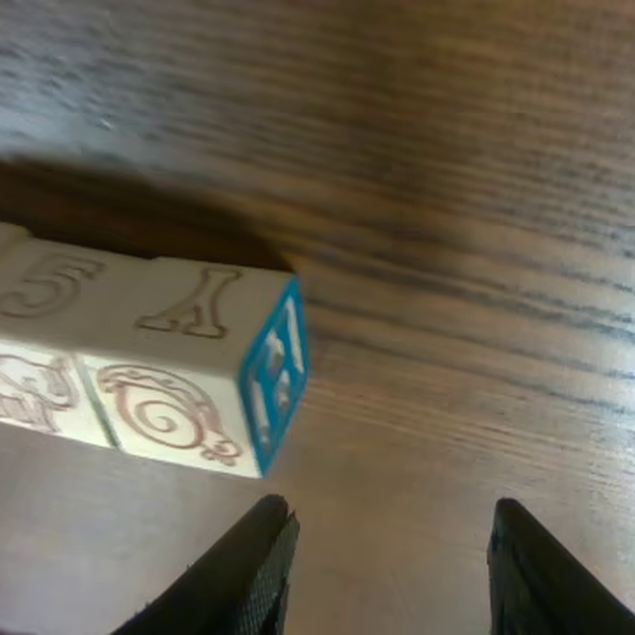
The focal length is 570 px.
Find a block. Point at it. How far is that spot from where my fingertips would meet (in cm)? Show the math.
Where the fingertips would meet: pixel (385, 525), depth ≈ 9.5 cm
Block: pixel (193, 355), depth ≈ 9.8 cm
Ahead = object depth - fingertip depth = 9.8 - 9.5 = 0.3 cm
Right of the fingertips ≈ -3.3 cm
Down from the fingertips ≈ -2.8 cm
Total distance = √(ahead² + right² + down²) = √(0.3² + (-3.3)² + (-2.8)²) = 4.3 cm
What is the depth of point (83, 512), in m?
0.21
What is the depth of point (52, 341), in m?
0.10
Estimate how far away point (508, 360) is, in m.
0.12
